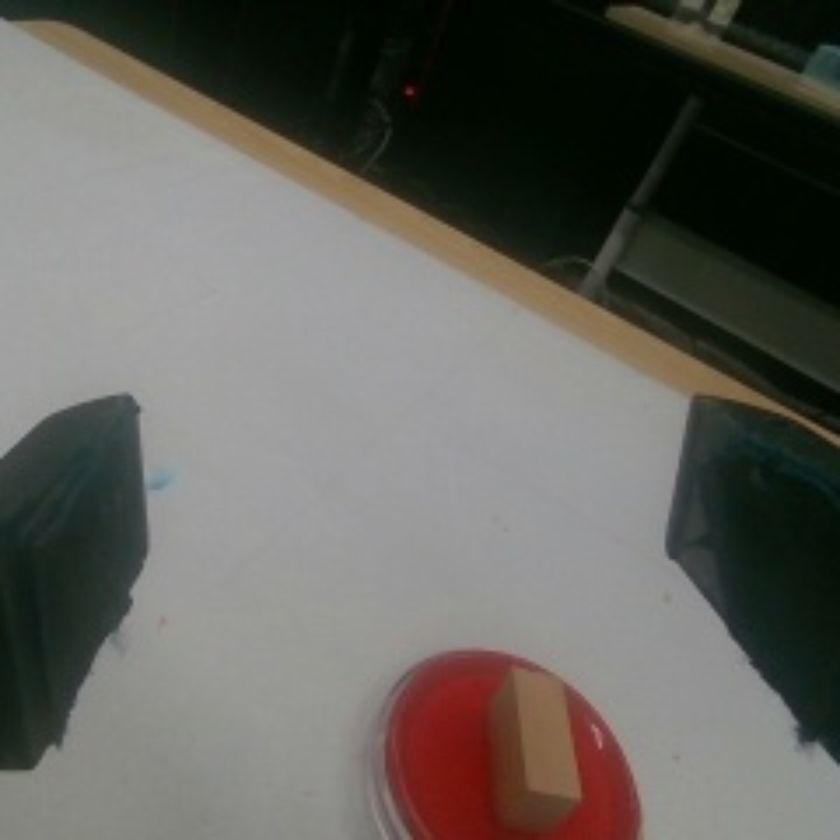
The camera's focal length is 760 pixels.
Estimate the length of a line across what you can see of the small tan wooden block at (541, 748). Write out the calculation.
Physical size ~ 2.2 cm
Edge pixels: (490, 754), (570, 746)
Apparent size = sqrt((570 - 490)**2 + (754 - 746)**2) = 80 px
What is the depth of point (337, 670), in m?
0.243
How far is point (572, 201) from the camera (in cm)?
173.6
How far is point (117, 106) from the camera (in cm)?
52.7
